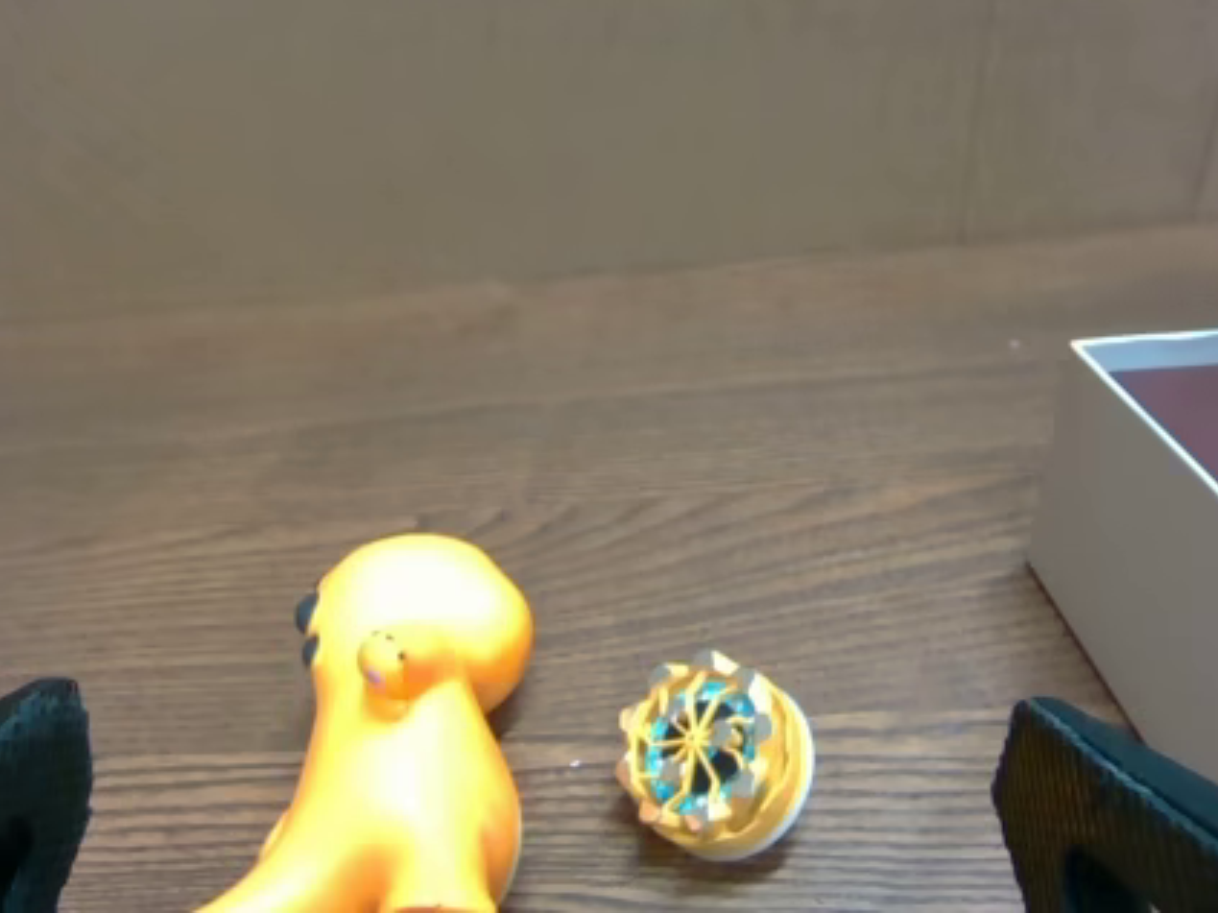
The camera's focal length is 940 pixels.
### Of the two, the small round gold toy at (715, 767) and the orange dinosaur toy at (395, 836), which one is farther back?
The small round gold toy

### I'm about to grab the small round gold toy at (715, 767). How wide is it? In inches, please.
Approximately 2.0 inches

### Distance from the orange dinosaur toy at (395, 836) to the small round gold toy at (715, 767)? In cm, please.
Approximately 8.8 centimetres

